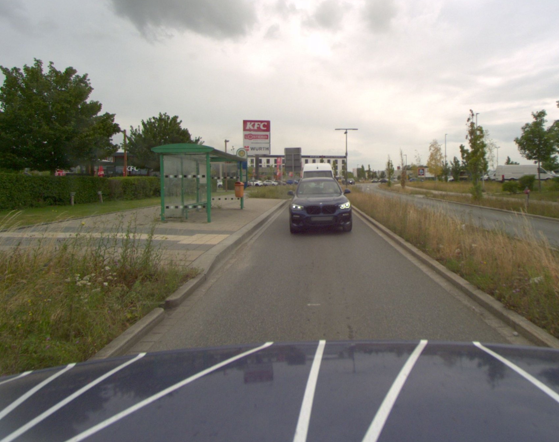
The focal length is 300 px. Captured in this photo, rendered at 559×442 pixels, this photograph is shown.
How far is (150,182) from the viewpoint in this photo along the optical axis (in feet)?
71.1

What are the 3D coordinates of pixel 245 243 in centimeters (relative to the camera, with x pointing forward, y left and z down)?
(858, 83, 59)

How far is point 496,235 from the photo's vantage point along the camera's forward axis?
6996mm

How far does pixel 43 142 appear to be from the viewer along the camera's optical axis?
44.9 ft

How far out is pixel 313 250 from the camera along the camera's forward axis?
7371 mm

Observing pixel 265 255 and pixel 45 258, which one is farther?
pixel 265 255

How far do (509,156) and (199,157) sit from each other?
75481 mm

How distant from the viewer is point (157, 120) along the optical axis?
24.3 meters

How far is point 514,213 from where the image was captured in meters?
12.5

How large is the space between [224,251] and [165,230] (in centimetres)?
332

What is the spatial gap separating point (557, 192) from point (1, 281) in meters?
28.7

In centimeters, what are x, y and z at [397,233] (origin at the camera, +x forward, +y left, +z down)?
(781, -325, 35)

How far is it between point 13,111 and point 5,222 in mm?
5095

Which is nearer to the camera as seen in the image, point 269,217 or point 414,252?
point 414,252

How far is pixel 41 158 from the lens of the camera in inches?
546

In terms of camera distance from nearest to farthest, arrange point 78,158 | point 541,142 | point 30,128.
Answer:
point 30,128 → point 78,158 → point 541,142

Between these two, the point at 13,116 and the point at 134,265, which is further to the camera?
the point at 13,116

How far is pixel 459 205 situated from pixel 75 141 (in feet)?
66.8

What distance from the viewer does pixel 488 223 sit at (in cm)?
1011

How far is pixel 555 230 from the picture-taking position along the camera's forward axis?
898 cm

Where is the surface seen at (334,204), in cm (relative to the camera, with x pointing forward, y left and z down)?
(817, -158, -47)

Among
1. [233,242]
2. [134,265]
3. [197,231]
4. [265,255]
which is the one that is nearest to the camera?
[134,265]

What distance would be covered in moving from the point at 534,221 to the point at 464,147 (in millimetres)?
8841
